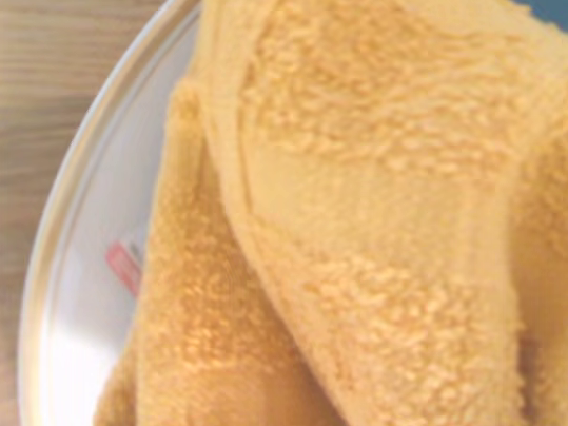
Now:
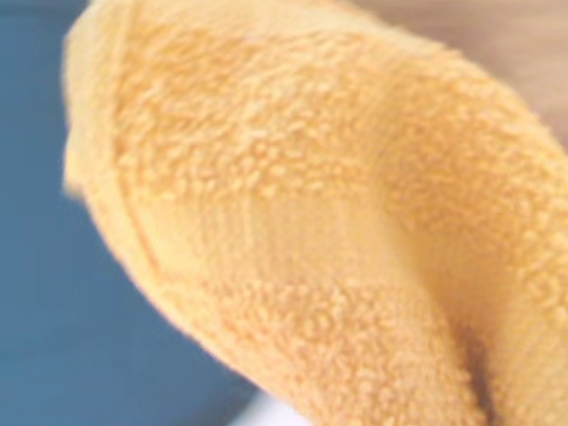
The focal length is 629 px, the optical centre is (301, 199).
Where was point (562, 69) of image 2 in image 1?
out of view
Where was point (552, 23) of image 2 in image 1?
out of view
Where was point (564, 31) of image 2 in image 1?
out of view
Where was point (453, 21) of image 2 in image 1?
out of view
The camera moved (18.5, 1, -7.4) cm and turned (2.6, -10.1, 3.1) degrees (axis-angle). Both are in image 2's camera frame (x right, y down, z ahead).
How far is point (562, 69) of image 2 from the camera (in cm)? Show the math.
Same point in image 1: out of view, so can't triangulate
Estimated depth ≈ 25.2 cm
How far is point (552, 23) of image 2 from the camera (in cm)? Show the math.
Same point in image 1: out of view, so can't triangulate
Estimated depth ≈ 25.0 cm
